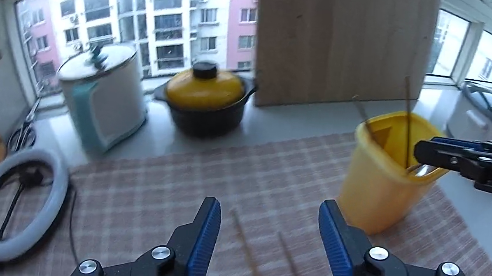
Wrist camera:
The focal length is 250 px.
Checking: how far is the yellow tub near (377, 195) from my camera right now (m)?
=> 0.286 metres
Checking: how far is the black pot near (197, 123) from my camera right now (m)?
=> 0.434 metres
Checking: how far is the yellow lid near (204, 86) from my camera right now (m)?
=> 0.429 metres
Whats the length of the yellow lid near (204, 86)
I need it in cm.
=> 14.3 centimetres
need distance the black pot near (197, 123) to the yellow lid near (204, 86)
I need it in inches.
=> 2.6 inches
